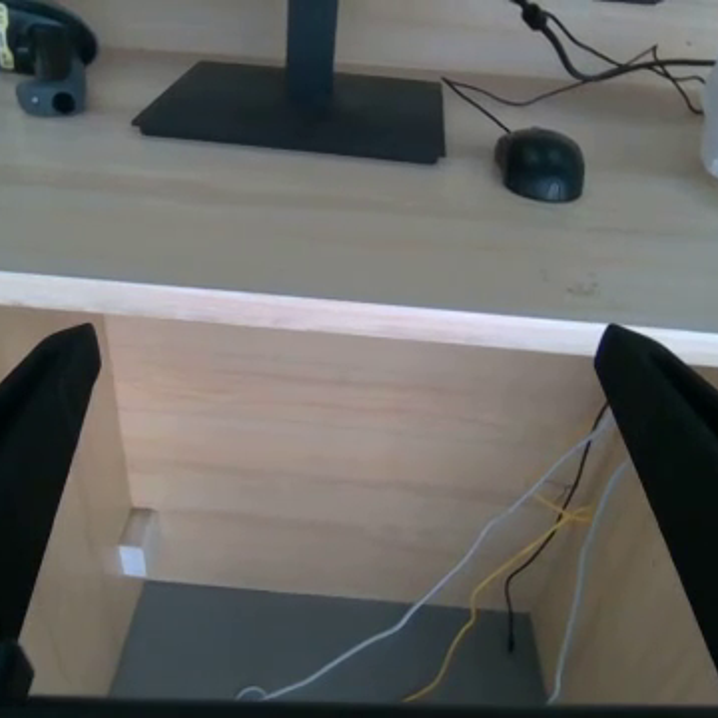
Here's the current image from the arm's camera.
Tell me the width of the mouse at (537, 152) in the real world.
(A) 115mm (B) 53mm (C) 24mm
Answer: B
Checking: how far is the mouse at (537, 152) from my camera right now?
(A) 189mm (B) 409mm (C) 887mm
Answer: B
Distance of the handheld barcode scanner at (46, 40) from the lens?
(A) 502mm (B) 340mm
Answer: A
